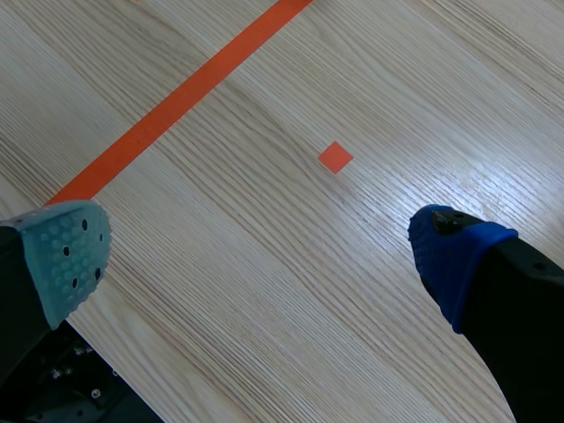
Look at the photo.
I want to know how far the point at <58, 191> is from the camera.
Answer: 28.9 cm
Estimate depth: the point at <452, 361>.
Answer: 26.5 cm
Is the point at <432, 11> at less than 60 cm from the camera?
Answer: Yes
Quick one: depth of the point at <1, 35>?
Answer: 31.9 cm
